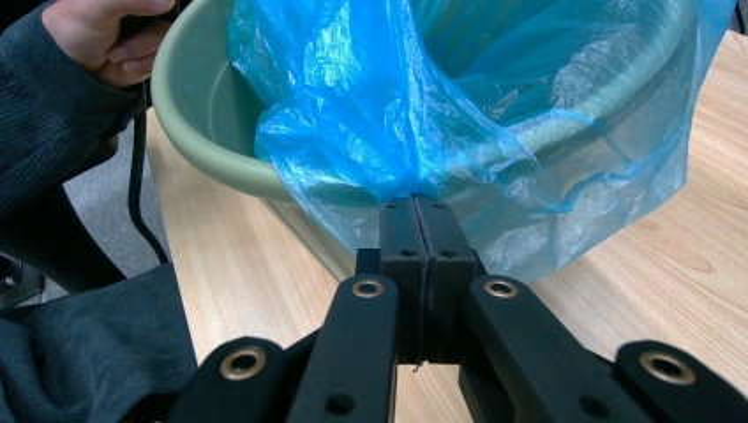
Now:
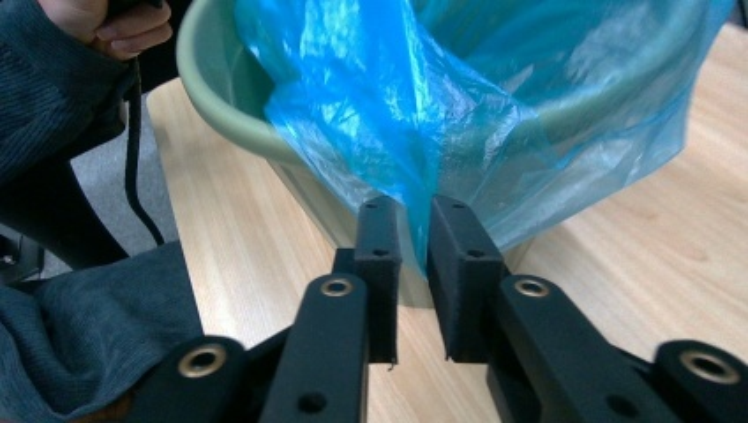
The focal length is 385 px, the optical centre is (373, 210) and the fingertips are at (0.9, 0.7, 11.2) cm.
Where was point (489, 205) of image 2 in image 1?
[490, 231]
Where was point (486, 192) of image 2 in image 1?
[484, 219]
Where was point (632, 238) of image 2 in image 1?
[634, 250]
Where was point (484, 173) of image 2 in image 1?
[481, 201]
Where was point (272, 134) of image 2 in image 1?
[258, 169]
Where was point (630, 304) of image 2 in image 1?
[635, 319]
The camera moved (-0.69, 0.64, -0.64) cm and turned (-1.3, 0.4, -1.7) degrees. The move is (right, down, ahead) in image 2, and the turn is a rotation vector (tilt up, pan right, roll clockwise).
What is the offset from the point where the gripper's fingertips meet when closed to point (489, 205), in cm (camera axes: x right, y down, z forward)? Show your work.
Match in image 1: (490, 231)
Lens distortion: small
Corrected for the turn = (490, 231) rotated by (1.3, -0.4, 1.7) degrees = (486, 226)
Parallax in y = 226 - 205 = 21 px
Pixels from centre = 226 - 210 = 16 px
Depth = (focal length × move down - pixels from centre × move ahead) / parallax = (385 × 0.64 - 16 × (-0.64)) / 21 = (246.4 - (-10.24)) / 21 = 256.64 / 21 = 12.2 cm
Right of the camera = (x - centre x) × depth / focal length = (489 - 373) × 12.2 / 385 = 3.7 cm
Down from the camera = (y - centre y) × depth / focal length = (205 - 210) × 12.2 / 385 = -0.2 cm
Offset = (right, down, depth) - fingertips = (3.7, -0.2, 12.2) - (0.9, 0.7, 11.2) = (2.8, -0.9, 1.0) cm
Is that point where the fingertips would close? maybe
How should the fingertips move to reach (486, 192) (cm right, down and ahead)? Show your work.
Match in image 1: (484, 219)
Lens distortion: small
Corrected for the turn = (484, 219) rotated by (1.3, -0.4, 1.7) degrees = (481, 213)
Parallax in y = 213 - 192 = 21 px
Pixels from centre = 213 - 210 = 3 px
Depth = (focal length × move down - pixels from centre × move ahead) / parallax = (385 × 0.64 - 3 × (-0.64)) / 21 = (246.4 - (-1.92)) / 21 = 248.32 / 21 = 11.8 cm
Right of the camera = (x - centre x) × depth / focal length = (486 - 373) × 11.8 / 385 = 3.5 cm
Down from the camera = (y - centre y) × depth / focal length = (192 - 210) × 11.8 / 385 = -0.6 cm
Offset = (right, down, depth) - fingertips = (3.5, -0.6, 11.8) - (0.9, 0.7, 11.2) = (2.6, -1.3, 0.6) cm
Is that point where the fingertips would close? maybe
